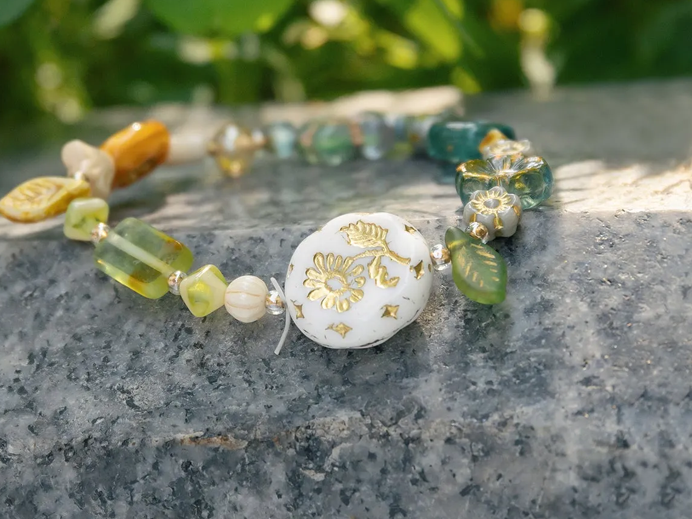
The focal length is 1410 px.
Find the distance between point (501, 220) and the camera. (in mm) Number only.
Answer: 167
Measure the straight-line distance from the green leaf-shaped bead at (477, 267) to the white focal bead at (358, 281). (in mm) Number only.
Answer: 14
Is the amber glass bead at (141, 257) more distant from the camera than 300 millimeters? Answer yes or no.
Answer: no
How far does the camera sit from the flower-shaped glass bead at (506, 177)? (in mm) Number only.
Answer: 174
